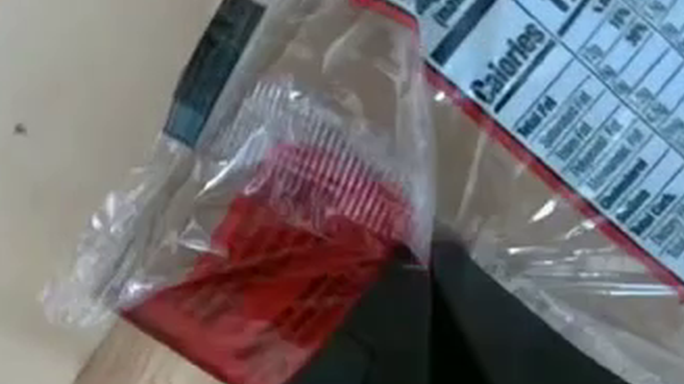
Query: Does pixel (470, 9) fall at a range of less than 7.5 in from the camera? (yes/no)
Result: Yes.
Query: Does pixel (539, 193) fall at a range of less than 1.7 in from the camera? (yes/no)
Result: No.
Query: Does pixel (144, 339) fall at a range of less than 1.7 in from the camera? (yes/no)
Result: No.
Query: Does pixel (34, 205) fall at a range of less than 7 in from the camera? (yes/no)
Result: Yes.
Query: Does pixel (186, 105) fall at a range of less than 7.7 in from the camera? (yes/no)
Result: Yes.
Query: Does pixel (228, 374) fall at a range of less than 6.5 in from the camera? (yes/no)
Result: Yes.
